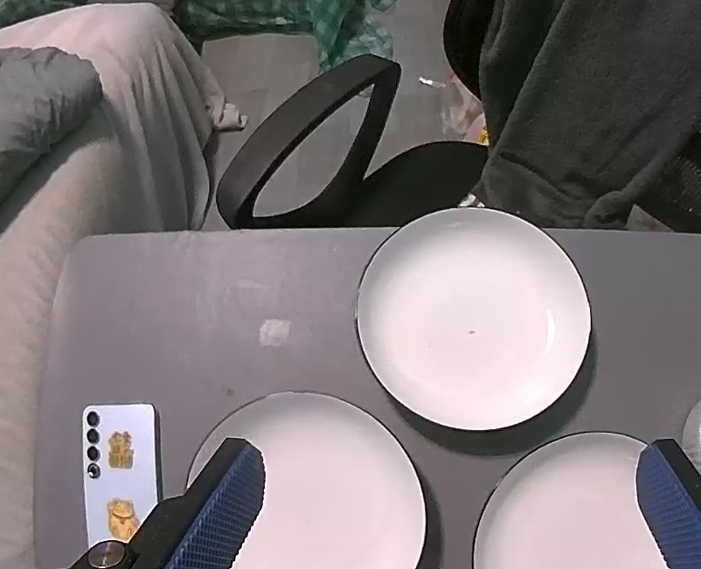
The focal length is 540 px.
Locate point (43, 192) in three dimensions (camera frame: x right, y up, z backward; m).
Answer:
(-0.500, 0.146, -0.756)

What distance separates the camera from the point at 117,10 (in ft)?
3.08

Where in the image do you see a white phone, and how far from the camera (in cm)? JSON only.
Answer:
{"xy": [120, 470], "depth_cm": 36.1}

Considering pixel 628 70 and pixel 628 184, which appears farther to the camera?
pixel 628 184

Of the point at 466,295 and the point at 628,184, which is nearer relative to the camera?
the point at 466,295

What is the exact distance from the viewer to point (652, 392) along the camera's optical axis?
1.144 feet

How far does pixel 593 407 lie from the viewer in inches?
13.81

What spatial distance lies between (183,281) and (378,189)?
1.071 ft

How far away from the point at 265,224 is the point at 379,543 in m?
0.37

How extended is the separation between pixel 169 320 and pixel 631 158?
48.0 centimetres

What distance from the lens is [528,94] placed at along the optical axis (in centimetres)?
54.0

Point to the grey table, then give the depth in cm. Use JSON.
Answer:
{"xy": [170, 319], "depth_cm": 40.8}

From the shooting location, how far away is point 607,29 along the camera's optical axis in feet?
1.41

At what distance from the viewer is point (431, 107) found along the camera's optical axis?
1.26 metres

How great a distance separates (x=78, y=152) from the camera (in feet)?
2.59

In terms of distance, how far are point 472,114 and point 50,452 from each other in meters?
1.00

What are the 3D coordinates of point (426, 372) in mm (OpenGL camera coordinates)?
(52, -60, -362)

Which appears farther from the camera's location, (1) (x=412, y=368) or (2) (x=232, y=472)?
(1) (x=412, y=368)

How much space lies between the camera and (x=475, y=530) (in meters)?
0.30
